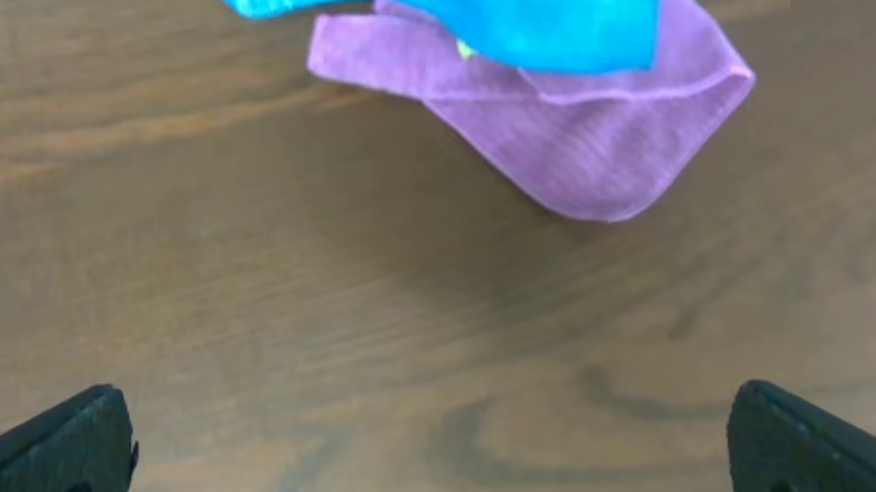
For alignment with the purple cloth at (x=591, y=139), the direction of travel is right.
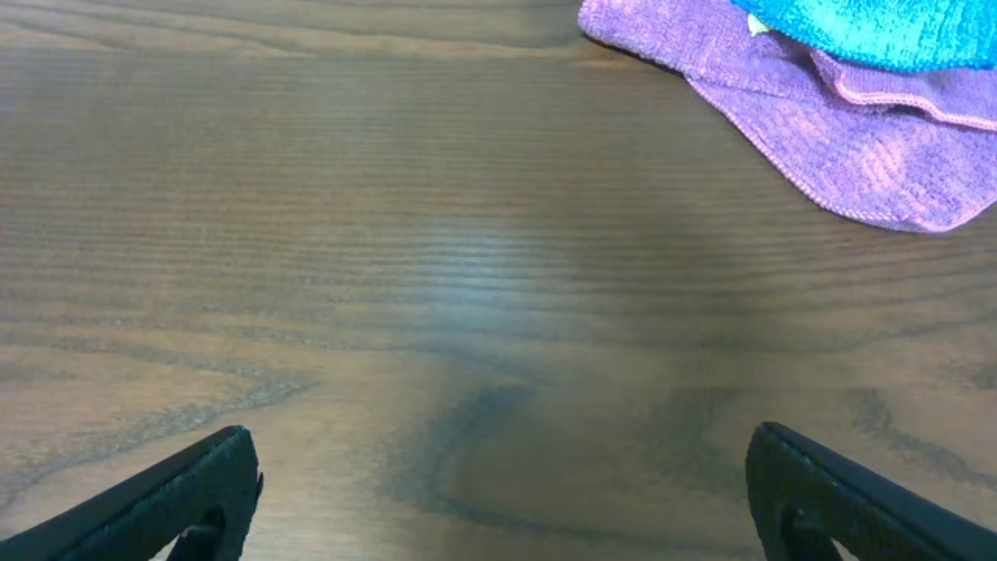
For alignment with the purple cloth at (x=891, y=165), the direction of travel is right.
